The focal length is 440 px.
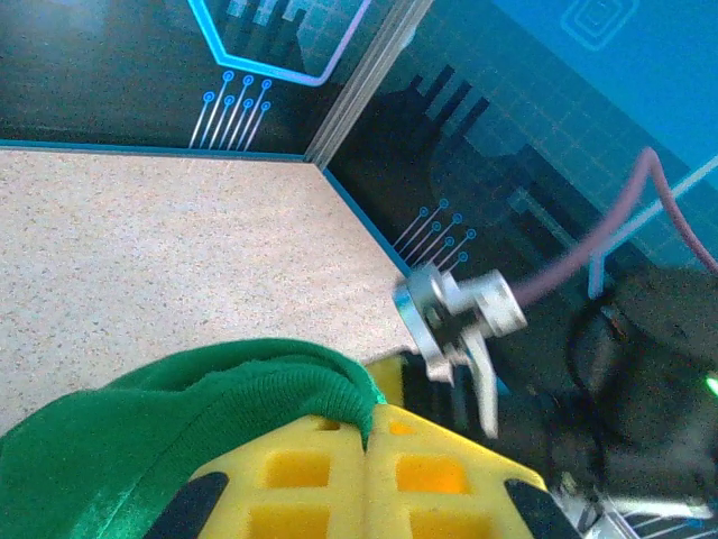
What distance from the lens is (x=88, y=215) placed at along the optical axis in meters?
0.50

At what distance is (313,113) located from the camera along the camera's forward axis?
82.7cm

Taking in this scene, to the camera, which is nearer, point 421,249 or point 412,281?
point 412,281

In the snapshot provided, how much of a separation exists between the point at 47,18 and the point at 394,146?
1.756 ft

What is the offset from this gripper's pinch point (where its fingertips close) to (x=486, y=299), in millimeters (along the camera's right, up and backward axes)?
(59, 20, -115)

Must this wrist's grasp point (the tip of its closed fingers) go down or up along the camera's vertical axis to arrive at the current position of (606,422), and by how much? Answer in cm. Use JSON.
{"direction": "down", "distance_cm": 3.8}

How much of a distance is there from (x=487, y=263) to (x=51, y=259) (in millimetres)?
610

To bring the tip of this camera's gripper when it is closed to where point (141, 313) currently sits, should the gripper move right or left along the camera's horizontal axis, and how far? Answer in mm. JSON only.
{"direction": "left", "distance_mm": 228}

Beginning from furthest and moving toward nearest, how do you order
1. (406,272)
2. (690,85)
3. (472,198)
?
(406,272) → (472,198) → (690,85)

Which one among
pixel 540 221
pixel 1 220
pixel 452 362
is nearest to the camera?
pixel 452 362

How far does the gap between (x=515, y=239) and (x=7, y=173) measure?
68.3 cm

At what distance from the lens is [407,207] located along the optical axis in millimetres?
820

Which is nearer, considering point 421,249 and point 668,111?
point 668,111

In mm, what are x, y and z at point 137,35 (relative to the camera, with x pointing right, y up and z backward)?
(-268, 282, -522)

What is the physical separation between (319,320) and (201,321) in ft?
0.53

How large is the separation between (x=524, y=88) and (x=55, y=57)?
62.0 cm

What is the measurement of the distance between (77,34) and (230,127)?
265 millimetres

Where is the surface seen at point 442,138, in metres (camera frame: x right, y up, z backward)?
(0.145, 0.225, -0.755)

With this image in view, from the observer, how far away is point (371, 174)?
2.819 ft

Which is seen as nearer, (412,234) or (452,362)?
(452,362)

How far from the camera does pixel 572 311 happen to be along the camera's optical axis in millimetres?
669

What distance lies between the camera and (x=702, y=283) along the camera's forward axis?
0.615 feet

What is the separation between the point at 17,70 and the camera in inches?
18.68

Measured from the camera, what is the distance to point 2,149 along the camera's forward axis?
493 millimetres

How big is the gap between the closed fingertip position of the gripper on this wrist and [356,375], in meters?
0.01

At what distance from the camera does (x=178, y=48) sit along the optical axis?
567mm

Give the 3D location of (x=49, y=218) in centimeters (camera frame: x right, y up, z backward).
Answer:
(-33.4, 5.5, -46.7)
